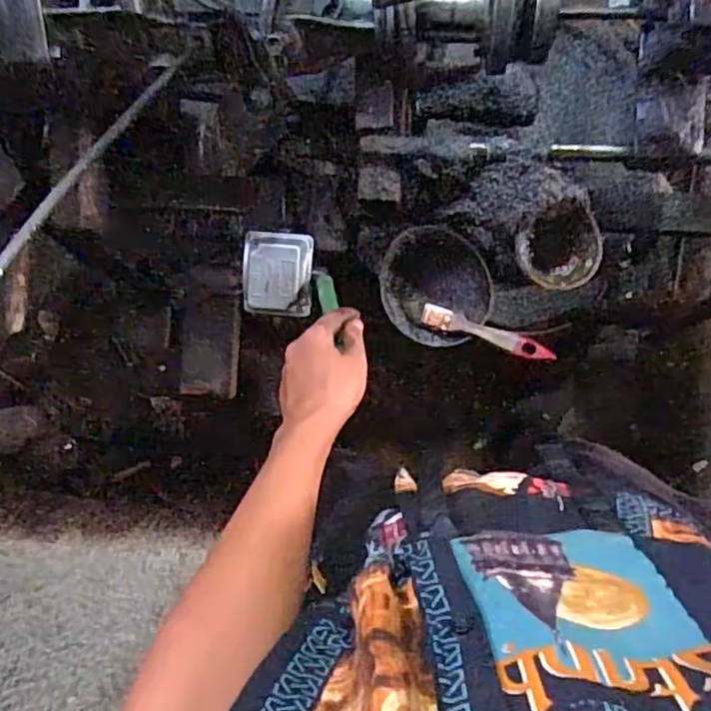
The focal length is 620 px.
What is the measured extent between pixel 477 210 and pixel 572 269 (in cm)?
11.6

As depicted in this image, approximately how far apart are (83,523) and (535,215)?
1100 millimetres

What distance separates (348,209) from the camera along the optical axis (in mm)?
667

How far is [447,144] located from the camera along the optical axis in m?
0.577

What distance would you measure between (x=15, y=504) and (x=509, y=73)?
4.072 ft

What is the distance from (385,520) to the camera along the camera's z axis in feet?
1.605

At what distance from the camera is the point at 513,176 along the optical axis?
0.576 meters

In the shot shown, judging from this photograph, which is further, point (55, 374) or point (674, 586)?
point (55, 374)

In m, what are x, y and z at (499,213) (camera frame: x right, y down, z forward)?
(0.138, -0.136, 0.598)

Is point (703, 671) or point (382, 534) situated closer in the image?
point (703, 671)

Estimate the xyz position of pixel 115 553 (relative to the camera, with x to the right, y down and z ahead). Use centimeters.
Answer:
(-44.7, 36.9, 116.0)

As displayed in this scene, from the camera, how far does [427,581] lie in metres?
0.327

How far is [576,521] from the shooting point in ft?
1.419

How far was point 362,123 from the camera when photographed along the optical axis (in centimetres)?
58.0

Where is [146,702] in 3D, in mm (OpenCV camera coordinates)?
(-105, 174, 313)

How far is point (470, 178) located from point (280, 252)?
0.205m

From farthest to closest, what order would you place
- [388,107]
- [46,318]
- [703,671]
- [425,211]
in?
[46,318] → [425,211] → [388,107] → [703,671]

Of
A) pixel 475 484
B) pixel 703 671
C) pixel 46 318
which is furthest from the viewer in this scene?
pixel 46 318

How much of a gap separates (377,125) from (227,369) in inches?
27.35

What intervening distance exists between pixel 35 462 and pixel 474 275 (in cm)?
112.1

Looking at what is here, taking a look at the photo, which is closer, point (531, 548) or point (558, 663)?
point (558, 663)

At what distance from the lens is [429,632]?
29.9 centimetres

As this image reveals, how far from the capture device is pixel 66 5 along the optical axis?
0.514 metres
